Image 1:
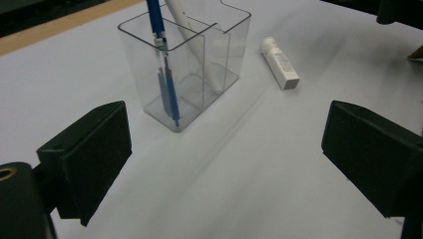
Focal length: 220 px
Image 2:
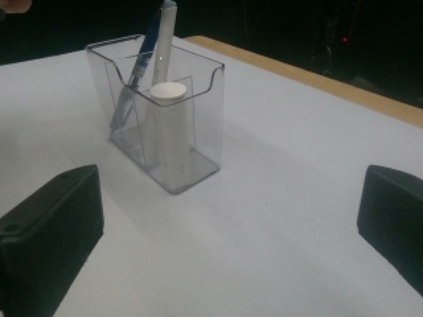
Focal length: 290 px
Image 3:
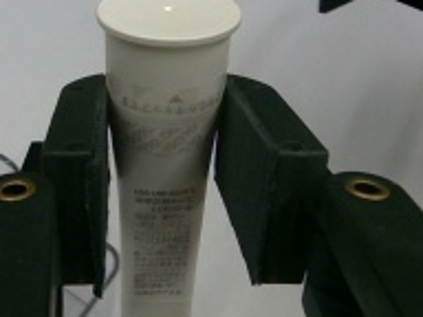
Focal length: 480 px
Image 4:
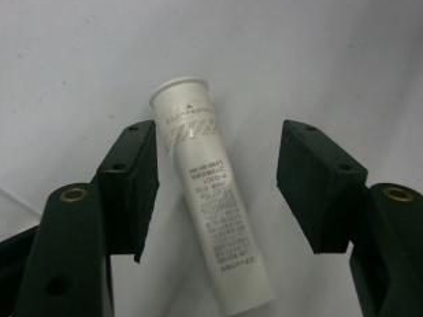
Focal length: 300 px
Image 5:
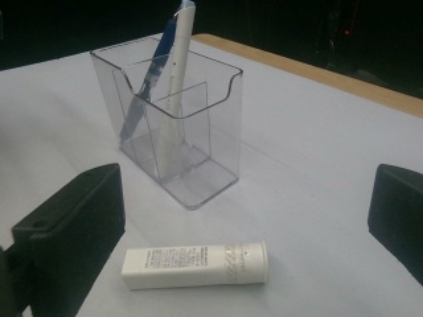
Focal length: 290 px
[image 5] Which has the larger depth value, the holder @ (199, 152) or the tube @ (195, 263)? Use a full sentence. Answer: Out of the holder @ (199, 152) and the tube @ (195, 263), the one further from the camera is the holder.
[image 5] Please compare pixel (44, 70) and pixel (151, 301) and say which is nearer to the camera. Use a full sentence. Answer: Of pixel (44, 70) and pixel (151, 301), the lower depth value goes to pixel (151, 301).
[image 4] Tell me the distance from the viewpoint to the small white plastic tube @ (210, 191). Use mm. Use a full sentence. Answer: As far as I can tell, the small white plastic tube @ (210, 191) is 111 millimetres from the camera.
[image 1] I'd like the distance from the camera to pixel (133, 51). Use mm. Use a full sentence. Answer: In camera coordinates, pixel (133, 51) has a depth of 184 millimetres.
